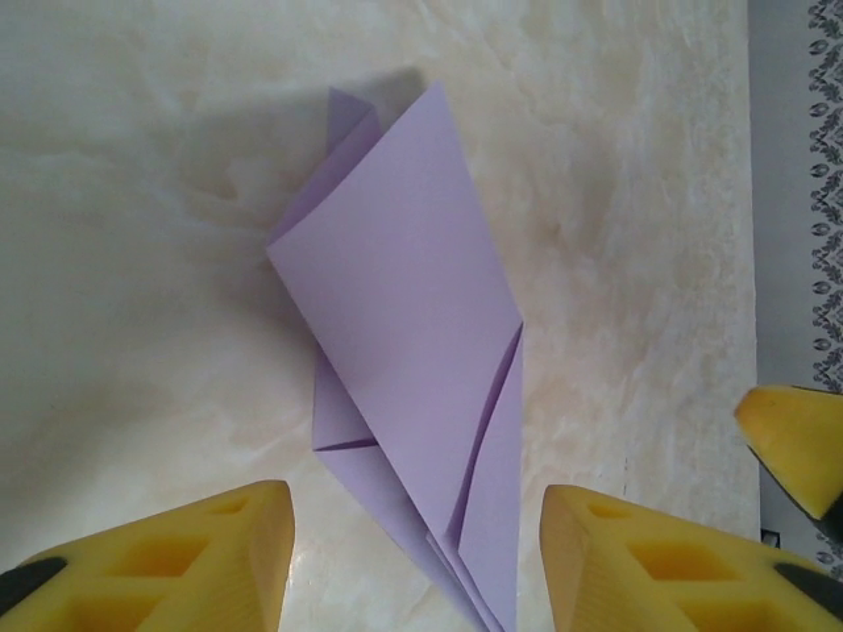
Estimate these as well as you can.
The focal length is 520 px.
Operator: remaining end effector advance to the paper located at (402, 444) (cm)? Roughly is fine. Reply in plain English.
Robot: In the pointing direction, the distance still to close between the jaws and the paper is 4 centimetres.
